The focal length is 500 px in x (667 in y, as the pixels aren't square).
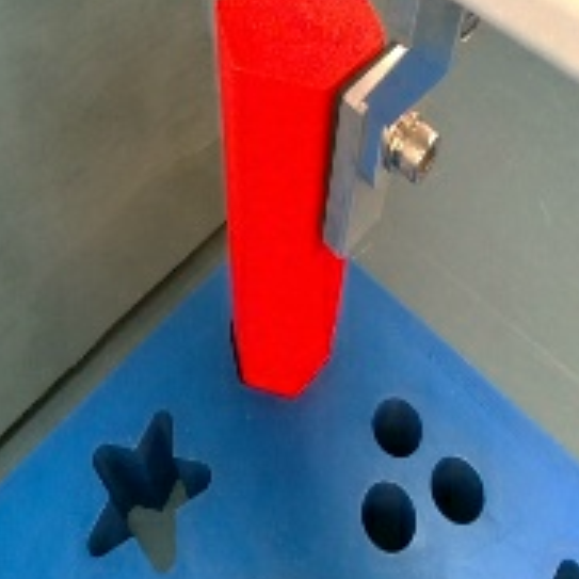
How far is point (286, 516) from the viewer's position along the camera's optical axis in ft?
0.581

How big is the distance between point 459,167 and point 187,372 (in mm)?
218

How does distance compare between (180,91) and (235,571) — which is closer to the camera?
(235,571)

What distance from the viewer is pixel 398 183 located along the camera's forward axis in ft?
1.075

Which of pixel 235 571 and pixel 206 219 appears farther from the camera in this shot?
pixel 206 219

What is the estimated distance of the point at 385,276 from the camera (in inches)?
11.49

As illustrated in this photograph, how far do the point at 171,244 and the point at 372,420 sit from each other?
145 mm

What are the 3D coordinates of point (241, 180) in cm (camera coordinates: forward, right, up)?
(13.2, -1.3, 2.2)

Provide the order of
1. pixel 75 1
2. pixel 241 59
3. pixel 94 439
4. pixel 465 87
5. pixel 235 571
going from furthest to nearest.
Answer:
pixel 465 87
pixel 75 1
pixel 94 439
pixel 235 571
pixel 241 59

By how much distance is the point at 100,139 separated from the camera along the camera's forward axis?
0.859 ft

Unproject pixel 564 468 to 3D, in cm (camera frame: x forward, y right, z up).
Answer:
(18.5, 9.8, -4.8)

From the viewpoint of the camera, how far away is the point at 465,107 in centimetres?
36.5

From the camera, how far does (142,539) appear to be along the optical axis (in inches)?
8.52

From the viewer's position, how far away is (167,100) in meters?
0.282

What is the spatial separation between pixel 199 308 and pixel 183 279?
7.1 cm

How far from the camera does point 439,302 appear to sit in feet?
0.928

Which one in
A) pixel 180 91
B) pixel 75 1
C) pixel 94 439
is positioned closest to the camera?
pixel 94 439

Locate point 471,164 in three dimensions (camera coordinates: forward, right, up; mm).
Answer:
(336, 120, 62)

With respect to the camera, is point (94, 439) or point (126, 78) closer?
point (94, 439)

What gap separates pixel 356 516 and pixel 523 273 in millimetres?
172

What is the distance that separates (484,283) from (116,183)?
210 millimetres

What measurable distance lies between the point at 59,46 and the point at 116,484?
0.168 metres

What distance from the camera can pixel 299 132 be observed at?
0.118m
